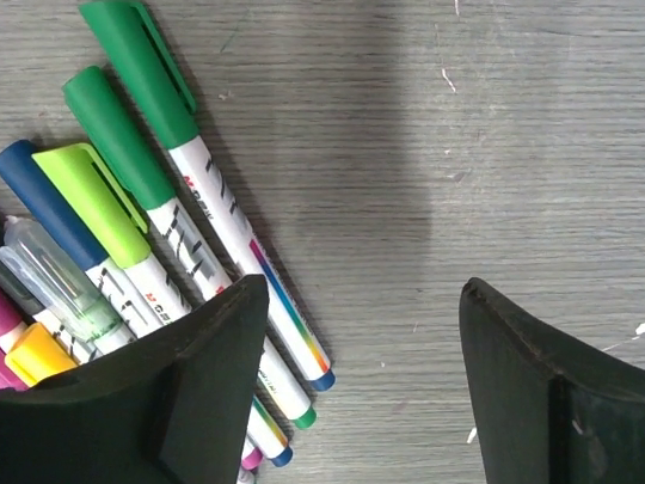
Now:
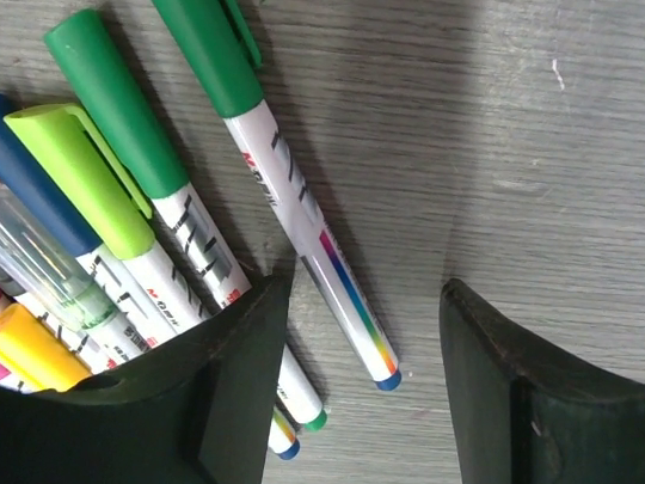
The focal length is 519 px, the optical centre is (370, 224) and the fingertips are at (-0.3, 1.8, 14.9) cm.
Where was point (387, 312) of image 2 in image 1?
[351, 302]
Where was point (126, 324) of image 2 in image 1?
[128, 334]
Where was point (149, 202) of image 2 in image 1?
[145, 217]
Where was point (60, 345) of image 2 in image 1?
[72, 360]
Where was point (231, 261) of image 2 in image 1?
[214, 261]
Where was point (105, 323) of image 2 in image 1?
[111, 333]
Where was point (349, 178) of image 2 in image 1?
[302, 182]
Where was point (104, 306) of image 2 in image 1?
[109, 318]
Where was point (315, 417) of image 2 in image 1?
[302, 414]
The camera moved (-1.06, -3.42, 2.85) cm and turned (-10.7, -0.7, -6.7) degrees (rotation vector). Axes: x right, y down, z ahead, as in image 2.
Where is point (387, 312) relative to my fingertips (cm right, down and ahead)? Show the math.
In image 1: (351, 302)
Lens distortion: small
Without the rotation = (351, 302) rotated by (10.7, 0.7, 6.7) degrees = (354, 202)
Parallax in y = 202 - 312 = -110 px
Pixels from centre = 202 - 224 = -22 px
Depth = (focal length * move down - pixels from centre * move ahead) / parallax = (519 * (-3.42) - (-22) * 2.85) / (-110) = (-1774.98 - (-62.7)) / (-110) = -1712.28 / (-110) = 15.6 cm
Right of the camera = (x - centre x) * depth / focal length = (387 - 370) * 15.6 / 519 = 0.5 cm
Down from the camera = (y - centre y) * depth / focal length = (312 - 224) * 15.6 / 519 = 2.6 cm
Offset = (right, down, depth) - fingertips = (0.5, 2.6, 15.6) - (-0.3, 1.8, 14.9) = (0.8, 0.8, 0.7) cm
Between the fingers? yes
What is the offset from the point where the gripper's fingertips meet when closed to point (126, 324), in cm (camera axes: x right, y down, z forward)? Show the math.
In image 1: (128, 334)
Lens distortion: small
Without the rotation = (128, 334) rotated by (10.7, 0.7, 6.7) degrees = (134, 208)
Parallax in y = 208 - 324 = -116 px
Pixels from centre = 208 - 224 = -16 px
Depth = (focal length * move down - pixels from centre * move ahead) / parallax = (519 * (-3.42) - (-16) * 2.85) / (-116) = (-1774.98 - (-45.6)) / (-116) = -1729.38 / (-116) = 14.9 cm
Right of the camera = (x - centre x) * depth / focal length = (126 - 370) * 14.9 / 519 = -7.0 cm
Down from the camera = (y - centre y) * depth / focal length = (324 - 224) * 14.9 / 519 = 2.9 cm
Offset = (right, down, depth) - fingertips = (-7.0, 2.9, 14.9) - (-0.3, 1.8, 14.9) = (-6.7, 1.1, 0.0) cm
Between the fingers? no
